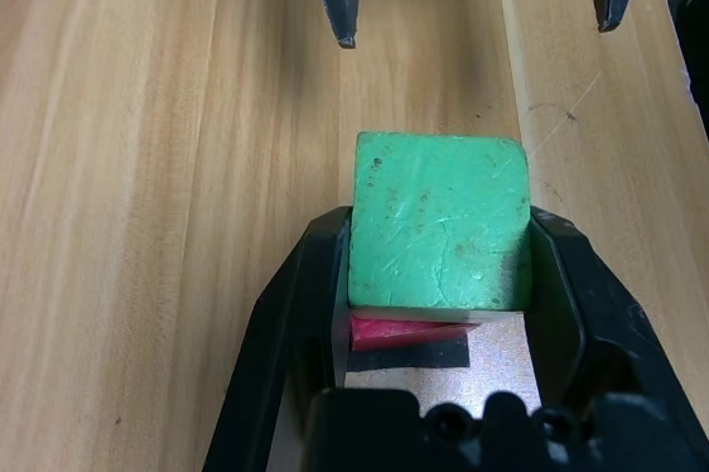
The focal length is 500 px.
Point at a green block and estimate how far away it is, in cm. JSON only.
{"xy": [443, 203], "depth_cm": 11.1}
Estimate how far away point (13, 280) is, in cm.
18.3
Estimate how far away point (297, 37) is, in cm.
23.7
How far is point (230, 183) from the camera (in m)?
0.206
